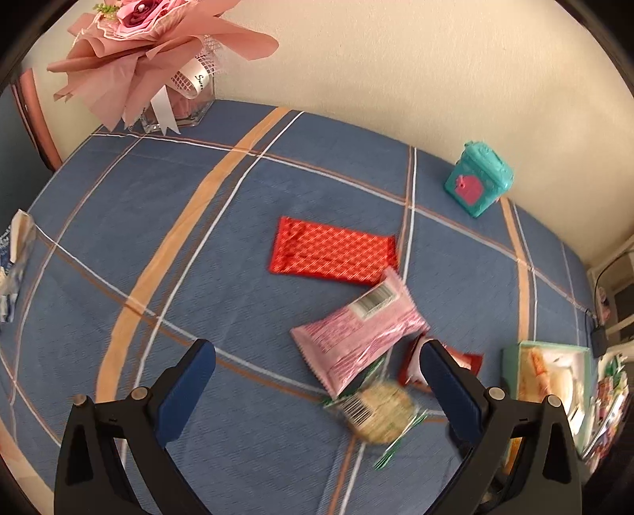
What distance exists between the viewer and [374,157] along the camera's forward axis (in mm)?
311

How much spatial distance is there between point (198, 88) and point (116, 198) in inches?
6.82

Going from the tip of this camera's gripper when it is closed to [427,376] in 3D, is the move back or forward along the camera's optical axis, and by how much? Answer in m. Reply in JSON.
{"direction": "back", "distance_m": 0.037}

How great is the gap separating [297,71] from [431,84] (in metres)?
0.23

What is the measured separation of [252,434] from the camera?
155 millimetres

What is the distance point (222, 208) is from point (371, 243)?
0.16 metres

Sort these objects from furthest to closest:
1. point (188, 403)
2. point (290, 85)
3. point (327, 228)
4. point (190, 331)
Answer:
point (290, 85), point (327, 228), point (190, 331), point (188, 403)

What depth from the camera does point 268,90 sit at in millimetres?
352

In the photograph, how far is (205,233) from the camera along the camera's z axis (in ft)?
0.73

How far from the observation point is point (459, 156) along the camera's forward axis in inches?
14.18

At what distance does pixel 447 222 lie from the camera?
0.28 metres

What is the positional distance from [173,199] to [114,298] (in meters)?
0.13

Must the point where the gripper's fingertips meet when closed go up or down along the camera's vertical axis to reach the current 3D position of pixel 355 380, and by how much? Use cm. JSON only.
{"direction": "down", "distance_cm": 5.1}

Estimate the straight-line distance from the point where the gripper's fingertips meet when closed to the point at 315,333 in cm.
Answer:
4.9

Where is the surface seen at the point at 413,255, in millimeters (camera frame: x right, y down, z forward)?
(104, -18, 246)

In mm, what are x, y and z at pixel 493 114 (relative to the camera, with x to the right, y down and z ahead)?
(304, -271, 265)

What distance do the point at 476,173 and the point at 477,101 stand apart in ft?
0.54

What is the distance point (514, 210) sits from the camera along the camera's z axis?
34.0 cm

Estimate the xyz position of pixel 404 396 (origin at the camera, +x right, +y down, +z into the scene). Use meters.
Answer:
(0.070, 0.099, 0.166)

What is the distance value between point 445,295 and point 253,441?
0.23 m

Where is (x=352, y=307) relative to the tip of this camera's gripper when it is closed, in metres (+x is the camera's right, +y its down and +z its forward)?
(0.029, -0.008, 0.054)

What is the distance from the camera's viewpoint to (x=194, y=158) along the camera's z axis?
268 mm

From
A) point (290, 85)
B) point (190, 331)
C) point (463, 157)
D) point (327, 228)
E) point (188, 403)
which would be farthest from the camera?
point (290, 85)

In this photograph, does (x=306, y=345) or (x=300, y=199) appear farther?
(x=300, y=199)

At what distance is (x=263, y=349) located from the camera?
18.7 centimetres

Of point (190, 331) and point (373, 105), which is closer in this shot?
point (190, 331)
